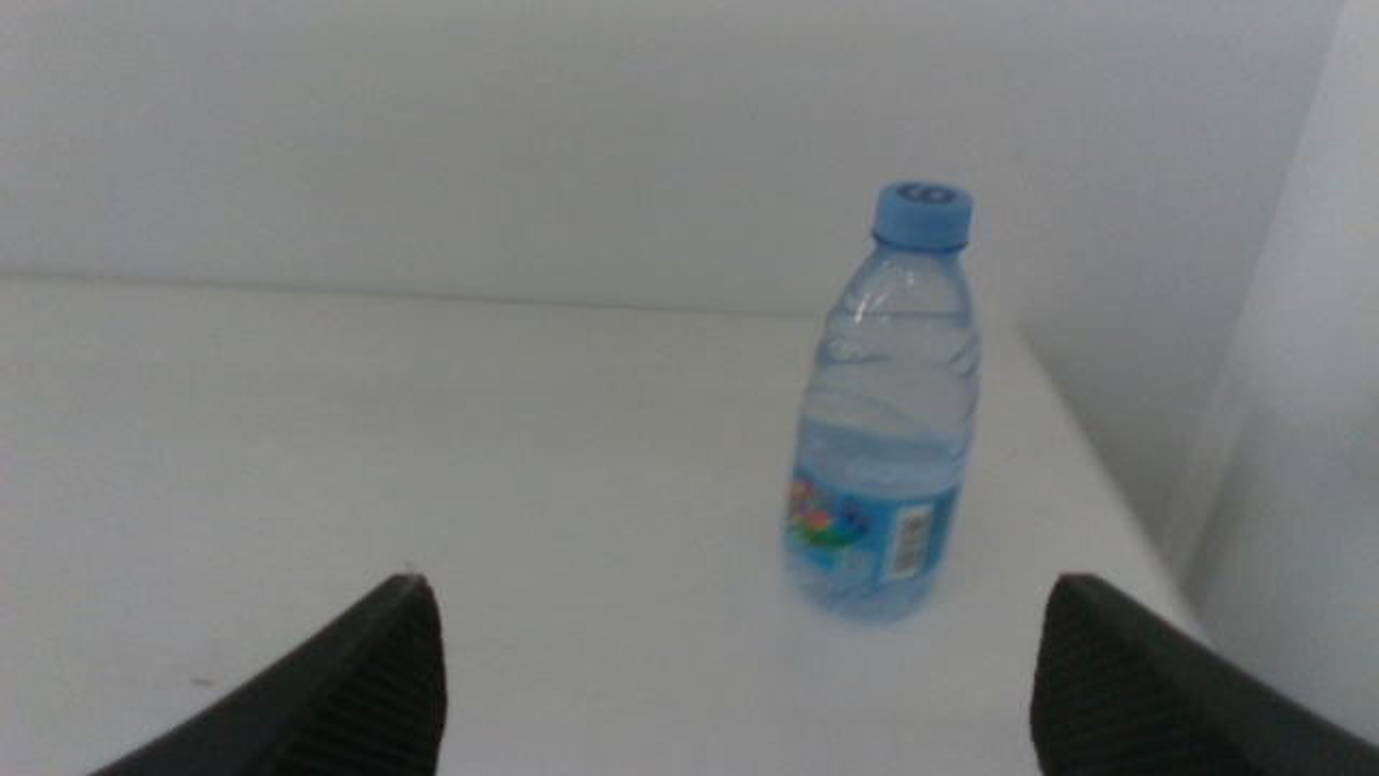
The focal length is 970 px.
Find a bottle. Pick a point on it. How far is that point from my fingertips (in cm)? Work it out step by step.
Where the fingertips would meet: pixel (736, 655), depth ≈ 11.9 cm
Bottle: pixel (888, 410), depth ≈ 33.9 cm
Ahead = object depth − fingertip depth = 33.9 − 11.9 = 22.0 cm
Right of the fingertips ≈ 6.7 cm
Down from the fingertips ≈ -2.6 cm
Straight-line distance = √(ahead² + right² + down²) = √(22.0² + 6.7² + (-2.6)²) = 23.1 cm
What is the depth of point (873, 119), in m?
0.586
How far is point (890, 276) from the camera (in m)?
0.331
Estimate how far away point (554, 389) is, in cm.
54.0
